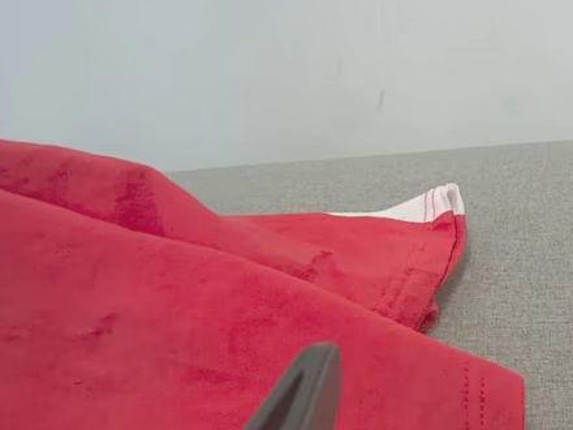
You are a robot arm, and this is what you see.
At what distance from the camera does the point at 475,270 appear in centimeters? 29 centimeters
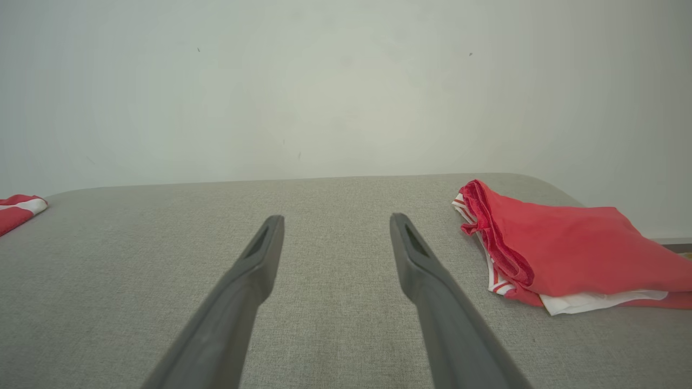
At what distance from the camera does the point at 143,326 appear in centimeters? 23 centimeters
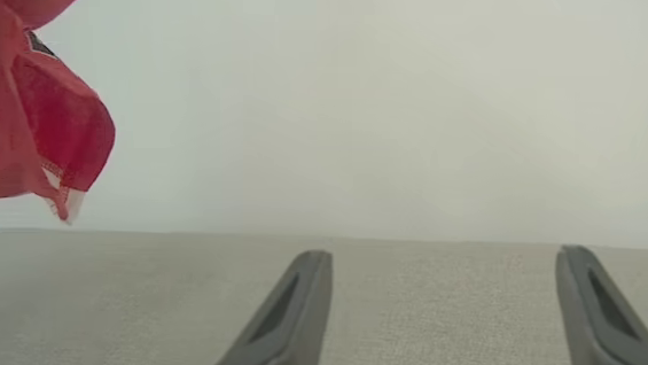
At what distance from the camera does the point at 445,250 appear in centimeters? 48 centimeters
